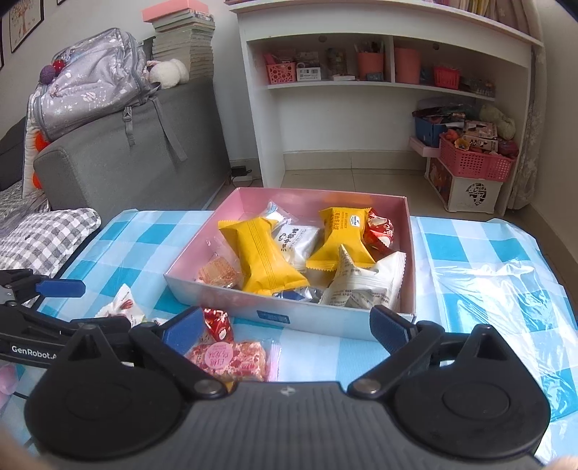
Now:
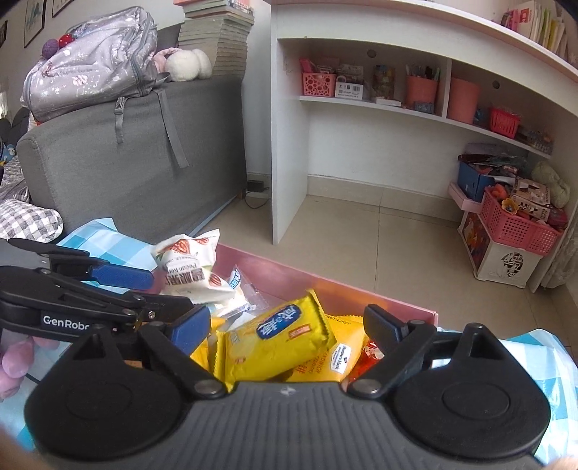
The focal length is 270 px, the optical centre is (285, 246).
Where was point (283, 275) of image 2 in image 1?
[305, 197]
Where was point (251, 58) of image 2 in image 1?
[217, 59]
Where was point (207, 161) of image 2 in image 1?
[198, 154]
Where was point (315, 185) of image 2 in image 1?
[291, 160]
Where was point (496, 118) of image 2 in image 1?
[439, 75]
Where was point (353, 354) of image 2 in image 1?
[363, 219]
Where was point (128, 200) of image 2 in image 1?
[145, 194]
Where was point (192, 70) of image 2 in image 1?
[174, 77]
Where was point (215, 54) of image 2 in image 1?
[189, 61]
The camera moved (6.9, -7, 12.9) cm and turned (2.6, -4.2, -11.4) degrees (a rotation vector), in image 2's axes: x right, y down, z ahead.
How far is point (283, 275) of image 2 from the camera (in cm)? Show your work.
In image 1: (305, 197)
Lens distortion: small
Corrected for the turn = (305, 197) rotated by (-2.6, 4.2, 11.4) degrees = (333, 216)
Disparity in y = 216 - 275 = -59 px
Pixels from centre = 216 - 246 = -30 px
Depth = (focal length × move down - pixels from centre × move ahead) / disparity = (270 × (-7) - (-30) × 12.9) / (-59) = (-1890 - (-387)) / (-59) = -1503 / (-59) = 25.5 cm
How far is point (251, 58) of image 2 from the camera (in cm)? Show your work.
In image 1: (217, 59)
Lens distortion: too large to triangulate
Estimated depth ≈ 86.0 cm
